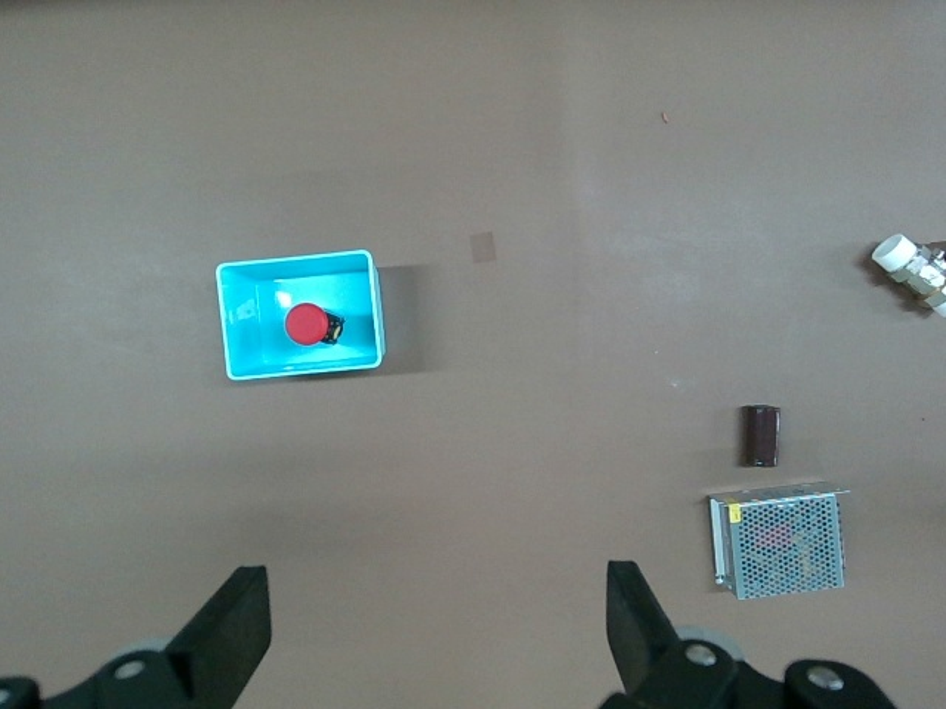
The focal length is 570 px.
forward distance from fingertips along the approach axis to the red button at pixel (306, 321): 36.5 cm
jaw alignment to the red button at pixel (306, 321): left by 14.6 cm / up by 6.7 cm
